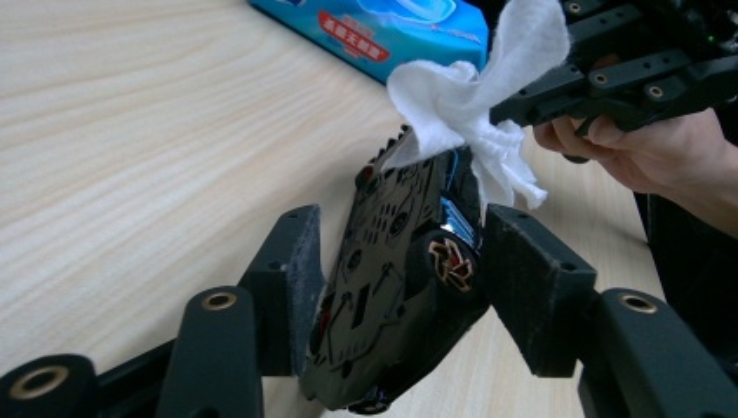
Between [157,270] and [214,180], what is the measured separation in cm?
5.2

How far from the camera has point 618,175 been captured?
0.242 metres

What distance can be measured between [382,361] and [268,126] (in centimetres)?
15.6

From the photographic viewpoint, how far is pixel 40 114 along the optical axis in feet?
0.508

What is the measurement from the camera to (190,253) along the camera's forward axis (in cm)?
14.4

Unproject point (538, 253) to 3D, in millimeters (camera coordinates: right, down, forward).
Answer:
(32, 8, 72)

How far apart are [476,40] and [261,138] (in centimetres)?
19.9

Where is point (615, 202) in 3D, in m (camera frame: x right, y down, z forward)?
(0.242, -0.006, 0.368)

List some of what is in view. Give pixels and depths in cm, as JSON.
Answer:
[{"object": "pale wooden table", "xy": [148, 147], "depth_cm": 16.8}, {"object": "crumpled white wipe", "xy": [474, 96], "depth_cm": 12.7}, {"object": "blue wipes pack", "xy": [392, 28], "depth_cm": 27.7}]

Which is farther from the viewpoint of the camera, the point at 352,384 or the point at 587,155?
the point at 587,155

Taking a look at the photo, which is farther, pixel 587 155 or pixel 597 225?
pixel 597 225

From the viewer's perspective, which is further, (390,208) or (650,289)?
(650,289)

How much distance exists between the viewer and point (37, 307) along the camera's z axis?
112 mm

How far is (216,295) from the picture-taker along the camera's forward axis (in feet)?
0.211

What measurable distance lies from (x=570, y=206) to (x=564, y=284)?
0.288 meters

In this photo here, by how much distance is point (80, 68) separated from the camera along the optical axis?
18.0 cm

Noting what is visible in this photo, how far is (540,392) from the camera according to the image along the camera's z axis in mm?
176

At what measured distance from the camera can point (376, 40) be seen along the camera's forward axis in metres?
0.284
